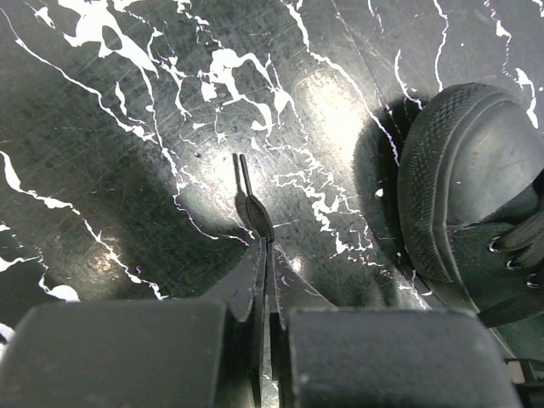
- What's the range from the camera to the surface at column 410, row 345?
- The surface at column 410, row 345 sits about 3.5 cm away.
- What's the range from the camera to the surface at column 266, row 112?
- The surface at column 266, row 112 sits about 15.4 cm away.
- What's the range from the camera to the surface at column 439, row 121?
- The surface at column 439, row 121 sits about 15.1 cm away.
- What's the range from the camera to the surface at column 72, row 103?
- The surface at column 72, row 103 sits about 12.8 cm away.
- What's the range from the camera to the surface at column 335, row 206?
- The surface at column 335, row 206 sits about 17.3 cm away.
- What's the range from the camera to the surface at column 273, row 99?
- The surface at column 273, row 99 sits about 15.4 cm away.
